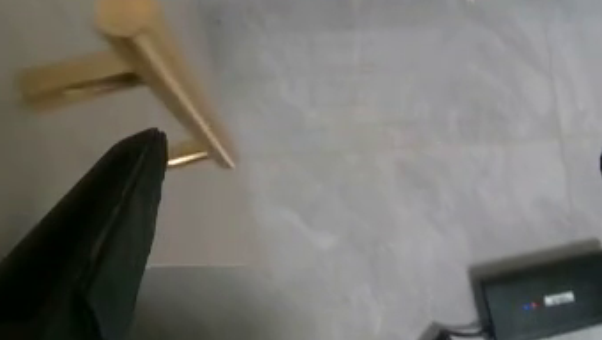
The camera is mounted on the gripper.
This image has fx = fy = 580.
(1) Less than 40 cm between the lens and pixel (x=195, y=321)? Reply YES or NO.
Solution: NO
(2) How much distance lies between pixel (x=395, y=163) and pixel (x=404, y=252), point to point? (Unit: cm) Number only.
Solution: 12.8
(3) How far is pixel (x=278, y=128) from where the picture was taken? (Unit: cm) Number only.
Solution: 84.9
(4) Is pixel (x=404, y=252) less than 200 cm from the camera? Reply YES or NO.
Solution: YES
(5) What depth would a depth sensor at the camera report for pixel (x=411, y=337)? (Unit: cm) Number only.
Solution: 79.6
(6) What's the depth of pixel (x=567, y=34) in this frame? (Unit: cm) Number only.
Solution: 88.9
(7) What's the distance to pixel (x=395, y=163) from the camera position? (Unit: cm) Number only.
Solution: 84.3
